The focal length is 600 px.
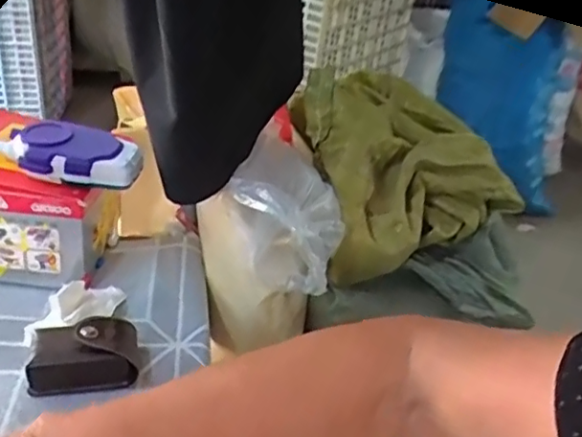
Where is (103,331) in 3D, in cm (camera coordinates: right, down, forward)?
(-13.9, 8.4, 44.2)

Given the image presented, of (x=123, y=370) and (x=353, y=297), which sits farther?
(x=353, y=297)

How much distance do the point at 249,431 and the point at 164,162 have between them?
244mm

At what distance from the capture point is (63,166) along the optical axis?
1.568ft

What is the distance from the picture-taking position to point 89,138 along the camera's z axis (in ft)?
1.662

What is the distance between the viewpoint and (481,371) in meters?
0.305

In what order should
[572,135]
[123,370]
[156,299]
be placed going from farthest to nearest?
1. [572,135]
2. [156,299]
3. [123,370]

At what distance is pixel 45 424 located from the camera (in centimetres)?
30.5

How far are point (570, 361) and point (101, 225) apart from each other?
1.409 ft

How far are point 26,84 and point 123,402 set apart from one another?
1.602m

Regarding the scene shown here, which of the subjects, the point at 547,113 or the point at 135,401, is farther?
the point at 547,113

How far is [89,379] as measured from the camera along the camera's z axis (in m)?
0.434

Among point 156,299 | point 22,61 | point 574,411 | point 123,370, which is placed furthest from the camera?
point 22,61

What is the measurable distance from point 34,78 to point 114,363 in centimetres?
146.8

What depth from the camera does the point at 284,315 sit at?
0.600m

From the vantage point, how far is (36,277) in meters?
0.530

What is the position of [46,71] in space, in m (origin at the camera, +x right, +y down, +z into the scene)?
(-0.710, -0.426, 1.720)

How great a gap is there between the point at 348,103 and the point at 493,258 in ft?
0.746

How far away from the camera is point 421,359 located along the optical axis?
0.321m

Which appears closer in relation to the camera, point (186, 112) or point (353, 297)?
point (186, 112)

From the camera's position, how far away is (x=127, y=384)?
1.453ft

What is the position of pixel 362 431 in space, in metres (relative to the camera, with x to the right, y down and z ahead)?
(0.038, 0.114, 0.323)

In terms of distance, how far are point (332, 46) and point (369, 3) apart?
5.50 inches
